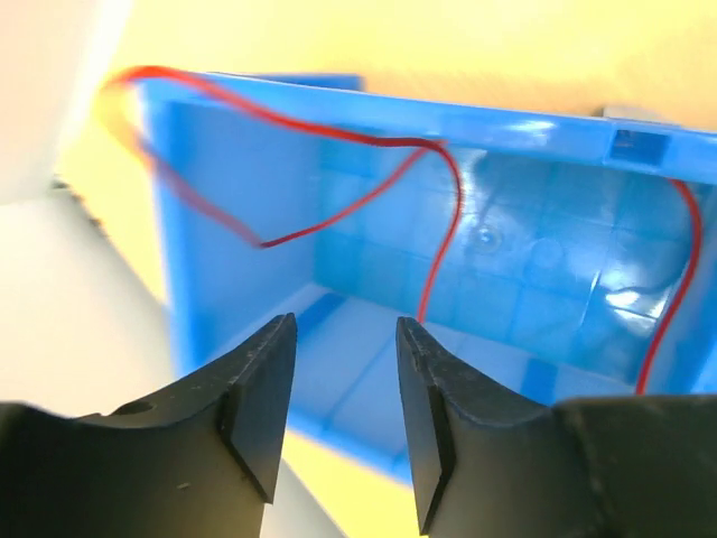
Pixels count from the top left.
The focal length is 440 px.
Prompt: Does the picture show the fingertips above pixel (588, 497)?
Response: Yes.

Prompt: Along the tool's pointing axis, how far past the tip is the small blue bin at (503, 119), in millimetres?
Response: Along where the gripper points, the separation between its tips and the small blue bin at (503, 119) is 17 mm.

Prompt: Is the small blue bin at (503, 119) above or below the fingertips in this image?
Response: The small blue bin at (503, 119) appears above the fingertips in the image.

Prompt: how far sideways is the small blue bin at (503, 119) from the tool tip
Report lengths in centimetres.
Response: Taken left-right from the claw, the small blue bin at (503, 119) is located 4.1 cm right.

